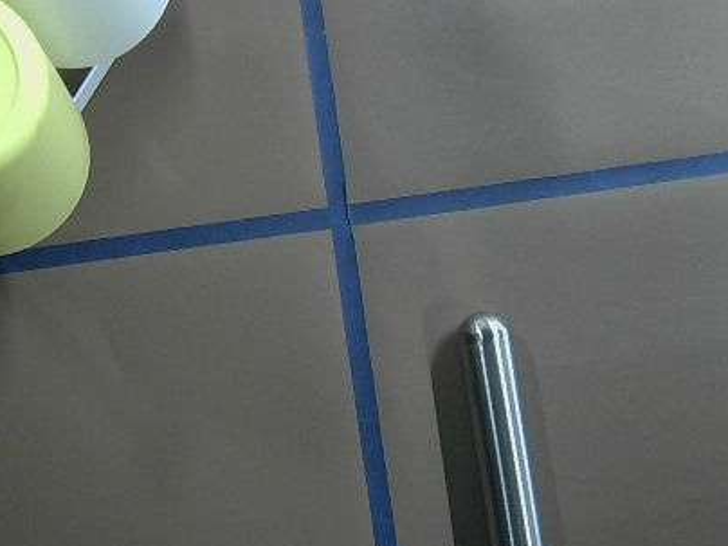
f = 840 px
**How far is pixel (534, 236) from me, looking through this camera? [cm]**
Around 38.9 centimetres.

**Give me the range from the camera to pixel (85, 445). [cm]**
Around 36.9 centimetres.

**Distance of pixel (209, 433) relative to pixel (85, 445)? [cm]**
Around 5.6 centimetres.

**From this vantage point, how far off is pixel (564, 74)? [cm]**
Around 39.2 centimetres.

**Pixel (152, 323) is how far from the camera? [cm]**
Around 37.3 centimetres.

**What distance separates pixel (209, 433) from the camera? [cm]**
Around 37.4 centimetres.

